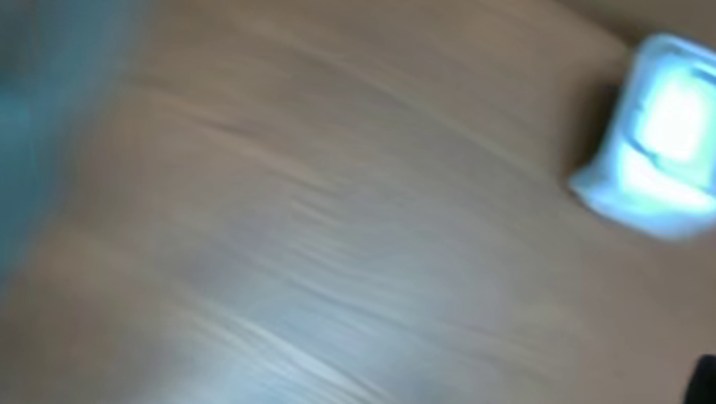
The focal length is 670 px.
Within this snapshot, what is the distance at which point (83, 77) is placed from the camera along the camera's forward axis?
18.74 inches

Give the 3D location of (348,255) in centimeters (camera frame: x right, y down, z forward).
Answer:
(-0.8, 4.0, 51.2)

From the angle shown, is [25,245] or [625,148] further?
[625,148]

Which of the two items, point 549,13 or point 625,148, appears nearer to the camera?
point 625,148

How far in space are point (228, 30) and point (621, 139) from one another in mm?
313

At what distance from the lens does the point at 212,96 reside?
0.503 meters

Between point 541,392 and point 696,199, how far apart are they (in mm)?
190

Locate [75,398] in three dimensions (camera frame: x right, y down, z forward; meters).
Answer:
(-0.187, 0.130, 0.435)

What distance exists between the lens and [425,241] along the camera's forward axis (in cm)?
53.4

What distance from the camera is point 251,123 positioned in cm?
50.9

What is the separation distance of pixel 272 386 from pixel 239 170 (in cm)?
15.7

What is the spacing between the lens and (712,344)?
1.953 feet

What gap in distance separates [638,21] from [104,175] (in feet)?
1.564

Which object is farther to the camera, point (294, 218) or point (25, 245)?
point (294, 218)

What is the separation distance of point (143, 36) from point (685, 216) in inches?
17.52

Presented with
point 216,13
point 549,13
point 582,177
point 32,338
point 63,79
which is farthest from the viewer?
point 549,13

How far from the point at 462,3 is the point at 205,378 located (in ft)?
1.233

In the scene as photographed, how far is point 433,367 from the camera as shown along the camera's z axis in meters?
0.516

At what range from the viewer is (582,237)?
577 millimetres

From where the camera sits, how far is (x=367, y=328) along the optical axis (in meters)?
0.506

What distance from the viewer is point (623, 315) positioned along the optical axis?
57.4cm

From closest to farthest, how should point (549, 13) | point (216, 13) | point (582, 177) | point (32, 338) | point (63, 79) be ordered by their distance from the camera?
point (32, 338)
point (63, 79)
point (216, 13)
point (582, 177)
point (549, 13)

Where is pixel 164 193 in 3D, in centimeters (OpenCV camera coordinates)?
(-14.1, -0.6, 47.8)
